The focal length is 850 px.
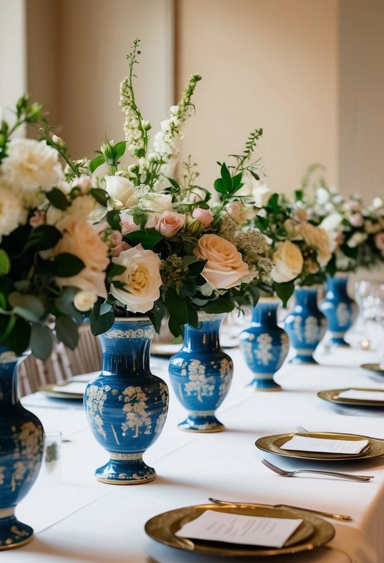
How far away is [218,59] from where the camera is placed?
21.0 feet

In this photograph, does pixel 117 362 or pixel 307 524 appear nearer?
pixel 307 524

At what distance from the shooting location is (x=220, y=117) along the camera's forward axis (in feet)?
21.1

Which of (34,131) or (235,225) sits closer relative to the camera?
(235,225)

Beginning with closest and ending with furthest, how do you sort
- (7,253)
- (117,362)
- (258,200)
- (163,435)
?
(7,253), (117,362), (163,435), (258,200)

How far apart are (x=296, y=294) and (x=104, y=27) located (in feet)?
13.7

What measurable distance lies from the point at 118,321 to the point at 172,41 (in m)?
5.21

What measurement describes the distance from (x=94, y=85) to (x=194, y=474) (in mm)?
5414

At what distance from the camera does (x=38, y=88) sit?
6488mm

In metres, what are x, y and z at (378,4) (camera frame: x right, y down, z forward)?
(1.28, -1.91, 5.92)

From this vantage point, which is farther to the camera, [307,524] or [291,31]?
[291,31]

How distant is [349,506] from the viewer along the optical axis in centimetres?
148

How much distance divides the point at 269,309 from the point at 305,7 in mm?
4107

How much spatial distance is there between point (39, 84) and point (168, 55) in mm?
1011

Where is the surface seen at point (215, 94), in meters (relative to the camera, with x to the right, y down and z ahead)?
(0.18, -1.40, 6.42)

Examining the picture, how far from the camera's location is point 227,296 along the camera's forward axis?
1.87m

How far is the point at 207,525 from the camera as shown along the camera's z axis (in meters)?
1.29

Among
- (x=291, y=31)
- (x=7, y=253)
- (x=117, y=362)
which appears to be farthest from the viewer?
(x=291, y=31)

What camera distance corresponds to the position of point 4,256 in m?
1.12

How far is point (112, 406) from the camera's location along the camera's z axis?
63.4 inches

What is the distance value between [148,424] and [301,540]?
17.9 inches

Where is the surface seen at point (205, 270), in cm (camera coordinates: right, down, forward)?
(3, -2, 168)

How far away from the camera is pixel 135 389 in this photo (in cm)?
161
